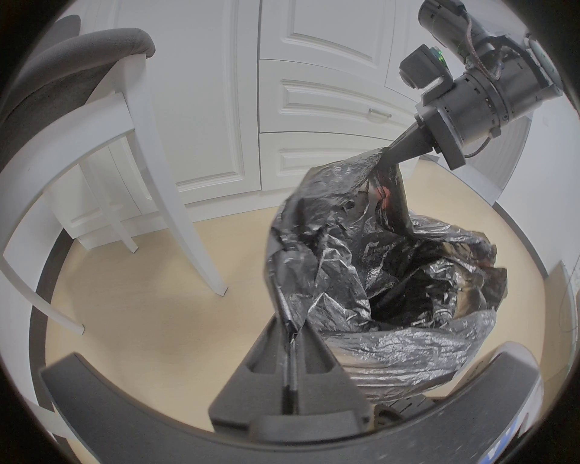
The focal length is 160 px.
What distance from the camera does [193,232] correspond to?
8.10 inches

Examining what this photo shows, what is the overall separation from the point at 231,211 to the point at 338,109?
46.5 cm

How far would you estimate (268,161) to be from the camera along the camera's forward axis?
42.9cm

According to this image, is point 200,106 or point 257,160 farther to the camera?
point 257,160

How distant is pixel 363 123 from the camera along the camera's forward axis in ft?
1.373

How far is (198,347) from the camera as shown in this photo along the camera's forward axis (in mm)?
250

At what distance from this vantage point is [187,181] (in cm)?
38.2

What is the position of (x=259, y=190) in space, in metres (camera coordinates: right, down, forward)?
(-0.097, -0.136, 0.495)

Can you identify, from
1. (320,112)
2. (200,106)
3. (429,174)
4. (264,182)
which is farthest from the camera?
(429,174)

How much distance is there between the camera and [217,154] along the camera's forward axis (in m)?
0.364

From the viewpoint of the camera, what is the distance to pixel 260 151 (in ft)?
1.313

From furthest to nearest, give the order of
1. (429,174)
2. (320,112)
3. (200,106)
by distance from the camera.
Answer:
(429,174) → (320,112) → (200,106)

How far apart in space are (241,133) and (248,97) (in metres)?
0.090

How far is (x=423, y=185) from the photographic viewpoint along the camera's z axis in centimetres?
88.8

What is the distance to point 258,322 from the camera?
303mm

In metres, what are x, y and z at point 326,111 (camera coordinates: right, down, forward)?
(0.104, -0.340, 0.365)

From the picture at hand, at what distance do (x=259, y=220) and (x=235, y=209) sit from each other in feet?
0.302

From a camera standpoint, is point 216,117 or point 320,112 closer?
point 216,117

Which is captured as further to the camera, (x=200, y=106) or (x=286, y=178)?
(x=286, y=178)

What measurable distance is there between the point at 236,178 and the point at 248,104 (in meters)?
0.204

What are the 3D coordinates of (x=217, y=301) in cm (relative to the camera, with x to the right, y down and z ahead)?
(-16.8, 16.0, 32.5)

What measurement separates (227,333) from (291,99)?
0.565 meters

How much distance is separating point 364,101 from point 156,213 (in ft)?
2.429
